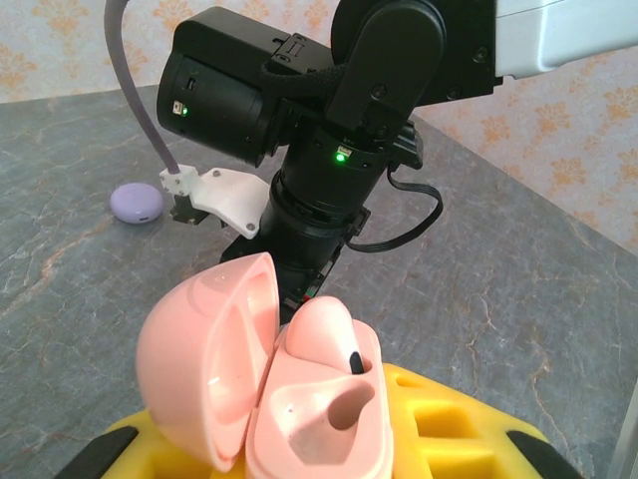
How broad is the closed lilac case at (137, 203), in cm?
I'd put it at 4.8 cm.
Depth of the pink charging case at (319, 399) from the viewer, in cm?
6.2 cm from the camera.
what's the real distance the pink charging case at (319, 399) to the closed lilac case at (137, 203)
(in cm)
That's roughly 37.0 cm.
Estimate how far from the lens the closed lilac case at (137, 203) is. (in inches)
The camera is 15.0 in from the closed lilac case at (137, 203).
